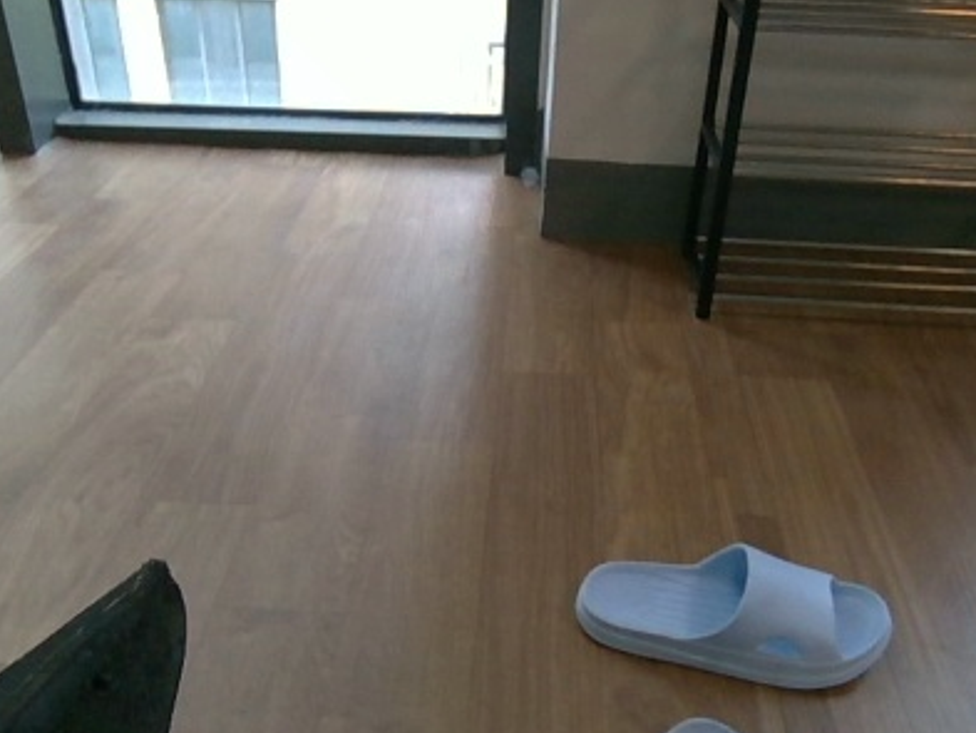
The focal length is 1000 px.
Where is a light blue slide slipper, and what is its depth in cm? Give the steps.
Pixel: (756, 617)
Opposite edges: (587, 577), (885, 643)
Apparent size = √((885 − 587)² + (643 − 577)²) = 305 px
Physical size ≈ 22.9 cm
Distance from the camera = focal length × physical size / apparent size = 1000 × 22.9 / 305 = 75.1 cm
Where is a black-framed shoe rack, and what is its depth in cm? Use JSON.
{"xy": [944, 282], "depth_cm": 130.1}
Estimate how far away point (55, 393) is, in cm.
104.8
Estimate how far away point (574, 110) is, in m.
1.303
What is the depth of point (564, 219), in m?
1.389
